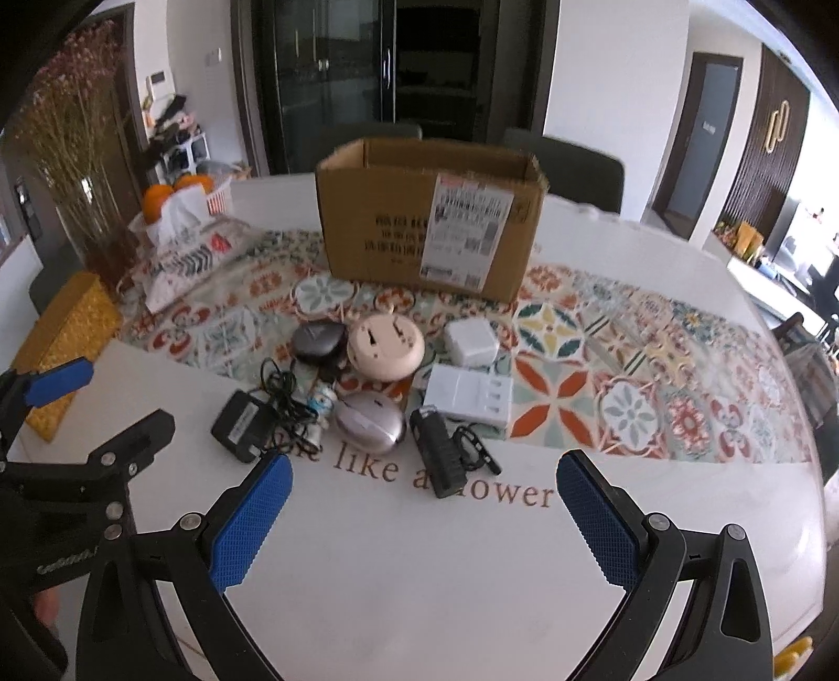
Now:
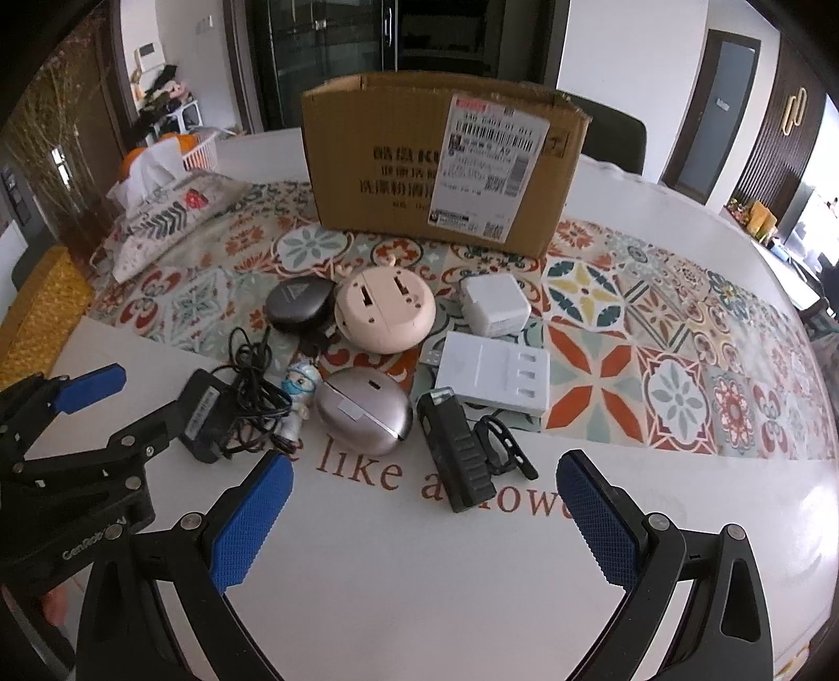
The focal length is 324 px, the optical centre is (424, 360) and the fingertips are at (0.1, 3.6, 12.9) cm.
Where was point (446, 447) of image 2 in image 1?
[431, 450]
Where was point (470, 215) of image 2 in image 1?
[453, 269]
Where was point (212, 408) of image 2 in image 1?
[252, 419]
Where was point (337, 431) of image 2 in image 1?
[351, 437]
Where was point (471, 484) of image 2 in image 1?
[451, 478]
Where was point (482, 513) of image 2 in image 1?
[459, 499]
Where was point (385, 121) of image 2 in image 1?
[385, 195]
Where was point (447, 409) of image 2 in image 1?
[432, 421]
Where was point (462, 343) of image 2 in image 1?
[444, 373]
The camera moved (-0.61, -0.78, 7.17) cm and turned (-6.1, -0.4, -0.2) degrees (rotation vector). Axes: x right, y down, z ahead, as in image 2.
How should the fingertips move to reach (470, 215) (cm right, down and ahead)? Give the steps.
Same point in image 1: (453, 269)
Lens distortion: too large to triangulate
Depth ≈ 26.9 cm
Right of the camera ≈ 4.2 cm
Down from the camera ≈ -13.1 cm
From the fingertips = (right, down, depth) − fingertips = (4.2, -13.1, 26.9) − (0.1, 3.6, 12.9) = (4.1, -16.7, 14.0) cm
Between the fingers? no
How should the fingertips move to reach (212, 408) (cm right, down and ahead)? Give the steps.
Same point in image 1: (252, 419)
Lens distortion: too large to triangulate
Depth ≈ 17.4 cm
Right of the camera ≈ -13.6 cm
Down from the camera ≈ 3.1 cm
From the fingertips = (right, down, depth) − fingertips = (-13.6, 3.1, 17.4) − (0.1, 3.6, 12.9) = (-13.7, -0.5, 4.5) cm
Between the fingers? no
